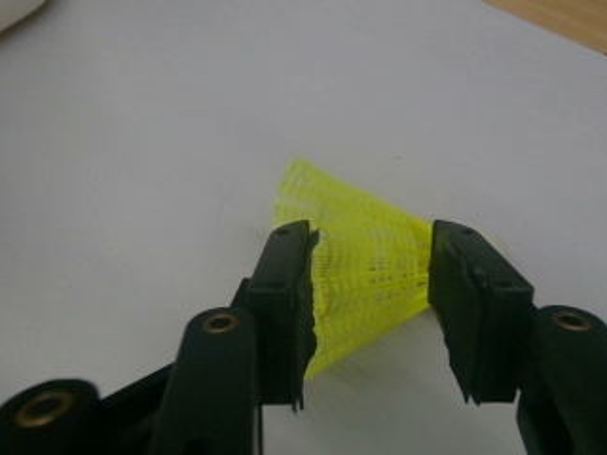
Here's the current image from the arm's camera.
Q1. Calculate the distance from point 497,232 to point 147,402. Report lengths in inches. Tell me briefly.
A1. It comes to 5.7 in.

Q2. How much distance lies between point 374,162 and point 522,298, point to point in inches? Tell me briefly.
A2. approx 4.6 in

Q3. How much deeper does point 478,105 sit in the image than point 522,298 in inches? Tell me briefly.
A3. Something like 4.9 in.

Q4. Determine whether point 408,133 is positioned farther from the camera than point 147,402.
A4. Yes

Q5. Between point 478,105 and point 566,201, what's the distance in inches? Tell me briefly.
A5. Roughly 2.4 in.

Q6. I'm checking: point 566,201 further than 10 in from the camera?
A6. No

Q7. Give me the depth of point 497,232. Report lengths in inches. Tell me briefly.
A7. Roughly 6.4 in from the viewpoint.

